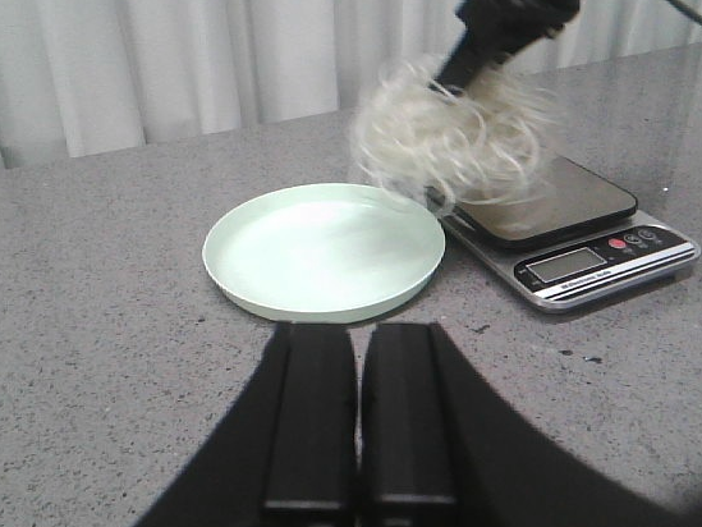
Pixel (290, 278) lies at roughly 472 millimetres from the camera.
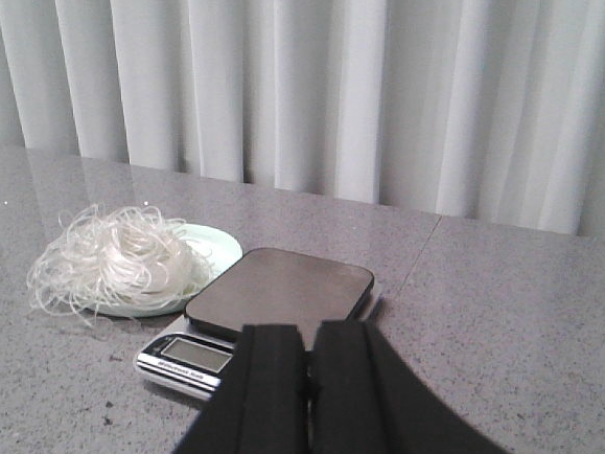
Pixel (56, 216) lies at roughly 700 millimetres from the camera.
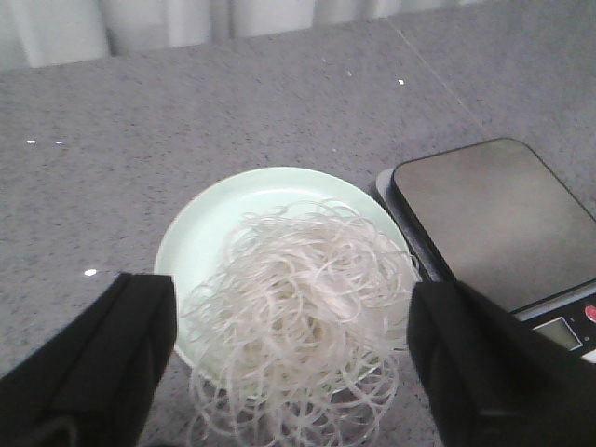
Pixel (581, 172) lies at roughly 447 millimetres from the camera.
